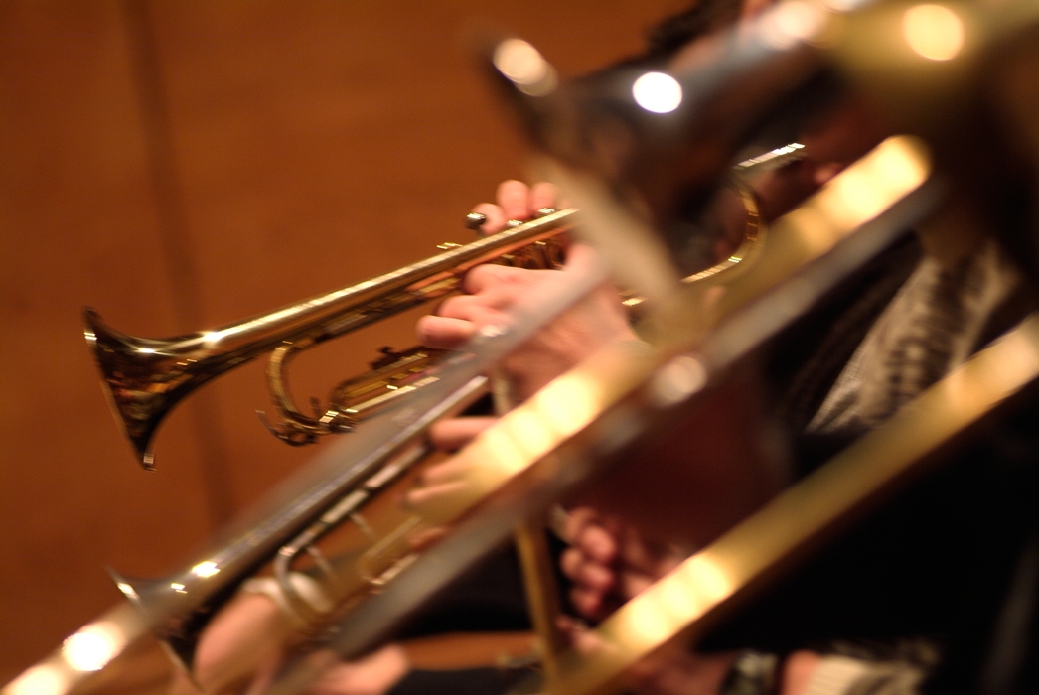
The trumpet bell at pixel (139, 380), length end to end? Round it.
12 centimetres

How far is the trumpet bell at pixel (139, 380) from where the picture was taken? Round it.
80 centimetres

